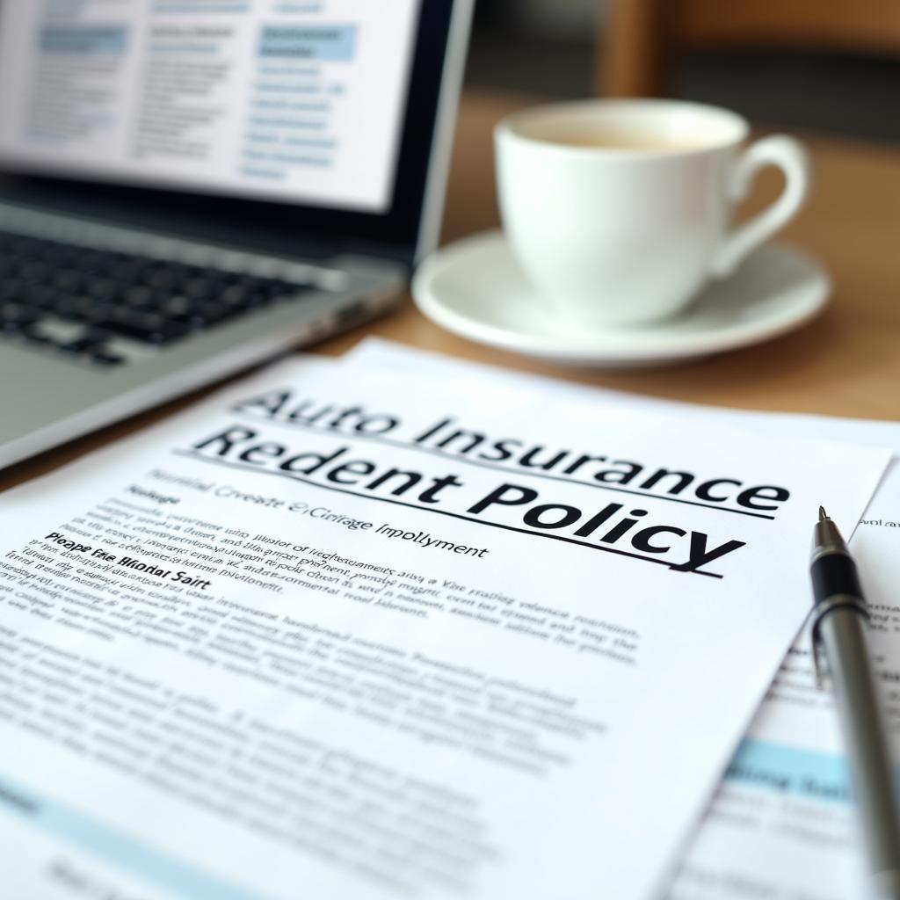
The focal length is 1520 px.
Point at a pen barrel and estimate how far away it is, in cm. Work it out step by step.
Pixel: (834, 577)
Edges: (810, 575), (859, 577)
Size in pixels = √((859 − 810)² + (577 − 575)²) = 49 px
True size ≈ 1.2 cm
Depth = focal length × true size ÷ size in pixels = 1520 × 1.2 ÷ 49 = 37.2 cm
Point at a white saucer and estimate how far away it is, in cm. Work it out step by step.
Pixel: (531, 329)
Edges: (416, 303), (819, 310)
Size in pixels = √((819 − 416)² + (310 − 303)²) = 403 px
True size ≈ 13.9 cm
Depth = focal length × true size ÷ size in pixels = 1520 × 13.9 ÷ 403 = 52.4 cm
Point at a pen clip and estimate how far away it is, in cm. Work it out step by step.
Pixel: (817, 635)
Edges: (816, 685), (842, 594)
Size in pixels = √((842 − 816)² + (685 − 594)²) = 95 px
True size ≈ 2.3 cm
Depth = focal length × true size ÷ size in pixels = 1520 × 2.3 ÷ 95 = 36.8 cm
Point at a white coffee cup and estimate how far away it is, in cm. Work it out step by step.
Pixel: (635, 202)
Edges: (502, 216), (808, 184)
Size in pixels = √((808 − 502)² + (216 − 184)²) = 308 px
True size ≈ 10.2 cm
Depth = focal length × true size ÷ size in pixels = 1520 × 10.2 ÷ 308 = 50.3 cm
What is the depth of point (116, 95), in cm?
62.0
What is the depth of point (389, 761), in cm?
34.9
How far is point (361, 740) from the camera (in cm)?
35.4
